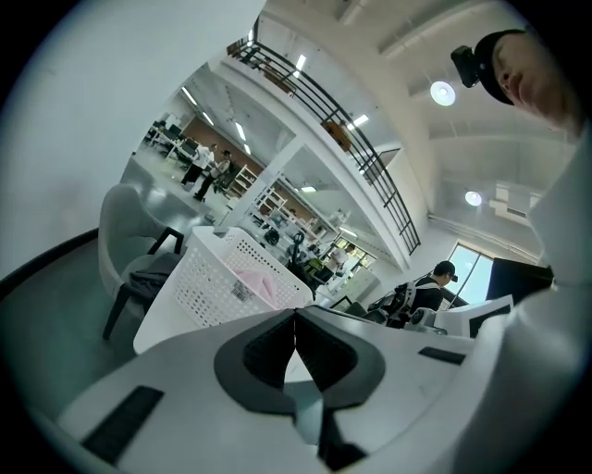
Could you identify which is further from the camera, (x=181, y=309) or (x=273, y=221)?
(x=273, y=221)

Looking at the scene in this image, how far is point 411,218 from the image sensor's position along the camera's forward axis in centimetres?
407.1

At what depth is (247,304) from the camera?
0.258 m

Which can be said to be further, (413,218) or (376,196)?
(413,218)

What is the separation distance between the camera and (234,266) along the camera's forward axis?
50.6 cm

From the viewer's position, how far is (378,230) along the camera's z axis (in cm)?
349.0

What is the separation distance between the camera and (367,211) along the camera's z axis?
320.2 cm

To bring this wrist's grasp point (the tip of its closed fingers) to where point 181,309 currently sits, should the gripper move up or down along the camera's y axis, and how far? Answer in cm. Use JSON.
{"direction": "down", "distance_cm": 14.8}

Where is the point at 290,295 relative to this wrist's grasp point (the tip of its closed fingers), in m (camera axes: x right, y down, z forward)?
(-0.025, 0.174, 0.396)

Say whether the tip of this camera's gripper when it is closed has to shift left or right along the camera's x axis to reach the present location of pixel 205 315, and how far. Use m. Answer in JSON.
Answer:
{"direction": "left", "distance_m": 0.229}

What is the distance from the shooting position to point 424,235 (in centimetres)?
467.0

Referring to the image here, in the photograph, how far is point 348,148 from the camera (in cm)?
289.3

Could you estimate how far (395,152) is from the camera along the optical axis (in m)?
3.480

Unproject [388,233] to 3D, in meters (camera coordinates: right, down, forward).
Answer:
(2.696, -0.074, 3.610)

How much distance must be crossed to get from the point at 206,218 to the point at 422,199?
281.06 inches

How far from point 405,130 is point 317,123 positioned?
3.155 m

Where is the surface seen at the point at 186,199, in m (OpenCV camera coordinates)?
(-2.863, -0.970, 3.048)

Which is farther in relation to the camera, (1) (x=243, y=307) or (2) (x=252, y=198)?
(2) (x=252, y=198)

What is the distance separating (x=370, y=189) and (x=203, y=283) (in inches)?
139.77

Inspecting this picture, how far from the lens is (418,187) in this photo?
4.008 m

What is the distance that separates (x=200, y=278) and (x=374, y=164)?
409.1 cm

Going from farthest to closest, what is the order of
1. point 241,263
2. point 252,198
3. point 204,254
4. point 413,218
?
1. point 413,218
2. point 252,198
3. point 241,263
4. point 204,254

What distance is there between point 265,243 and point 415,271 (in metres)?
5.346

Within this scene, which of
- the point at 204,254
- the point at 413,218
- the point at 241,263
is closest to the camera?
the point at 204,254

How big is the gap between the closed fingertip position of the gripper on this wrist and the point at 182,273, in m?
0.326

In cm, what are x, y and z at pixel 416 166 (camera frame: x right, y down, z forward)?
(407.0, -235.7, 348.6)

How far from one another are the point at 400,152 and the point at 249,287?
5.413 m
